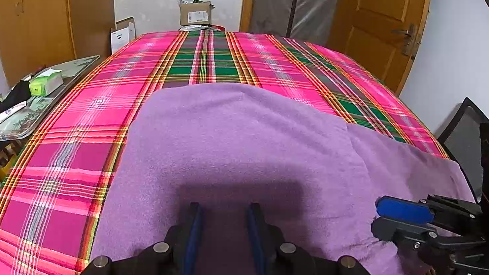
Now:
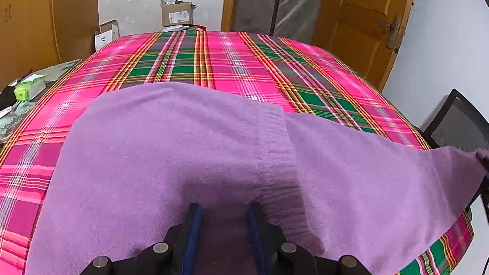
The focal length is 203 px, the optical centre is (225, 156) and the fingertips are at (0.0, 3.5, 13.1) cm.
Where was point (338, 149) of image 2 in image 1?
[384, 159]
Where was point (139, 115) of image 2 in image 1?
[217, 118]
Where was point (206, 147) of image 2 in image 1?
[297, 158]
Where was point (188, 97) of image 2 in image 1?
[264, 104]
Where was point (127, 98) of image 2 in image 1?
[196, 98]
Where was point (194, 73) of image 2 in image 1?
[239, 75]
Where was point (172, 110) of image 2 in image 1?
[252, 117]
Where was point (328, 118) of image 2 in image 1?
[367, 126]
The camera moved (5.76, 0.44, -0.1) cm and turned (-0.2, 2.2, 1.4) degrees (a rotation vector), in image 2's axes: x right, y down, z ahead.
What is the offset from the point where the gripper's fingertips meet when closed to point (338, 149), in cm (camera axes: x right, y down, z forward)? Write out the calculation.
In image 1: (384, 159)
Lens distortion: too large to triangulate
Depth by eye: about 18.1 cm
Right of the camera: about 11.3 cm
Down from the camera: about -0.7 cm
From the fingertips = (right, down, depth) - fingertips = (11.3, -0.7, 18.1) - (0.0, 3.5, 13.1) = (11.3, -4.2, 5.0) cm
Would closing now pinch that exact spot? no
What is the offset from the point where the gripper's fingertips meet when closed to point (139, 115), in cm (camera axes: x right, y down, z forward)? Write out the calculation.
In image 1: (217, 118)
Lens distortion: too large to triangulate
Depth by eye: about 15.9 cm
Right of the camera: about -7.3 cm
Down from the camera: about -3.5 cm
From the fingertips = (right, down, depth) - fingertips = (-7.3, -3.5, 15.9) - (0.0, 3.5, 13.1) = (-7.3, -7.0, 2.8) cm
Would closing now pinch that exact spot? no
